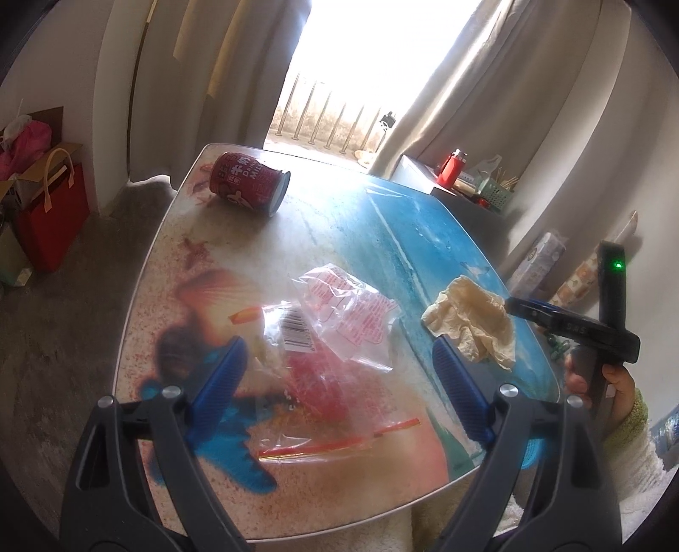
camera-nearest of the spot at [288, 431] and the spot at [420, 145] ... The spot at [288, 431]
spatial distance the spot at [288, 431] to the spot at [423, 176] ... 114.8 centimetres
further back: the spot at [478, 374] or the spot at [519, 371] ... The spot at [519, 371]
